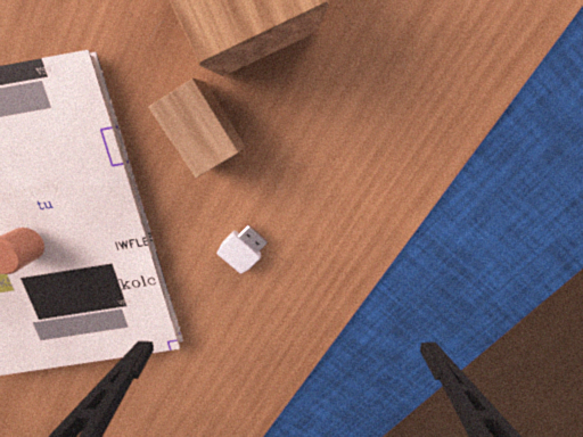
### What translation of the gripper, in its own frame, lands the fingertips on the plug?
Left 0.029 meters; up 0.005 meters; forward 0.090 meters.

### What forward distance along the tool axis separates the fingertips from the cylinder?
0.068 meters.

### Current distance from fingertips to point x=475, y=50?
0.191 meters.

### Before grasping the cylinder, should you move the gripper right?
No.

### Which is more near to the fingers, the block at x=197, y=126 or point x=153, y=388?
The block at x=197, y=126.

### The book sits on which side of the fingers, left or right?
Left.

### What side-to-side motion aligns the claw with point x=227, y=326?
Left 0.044 meters.

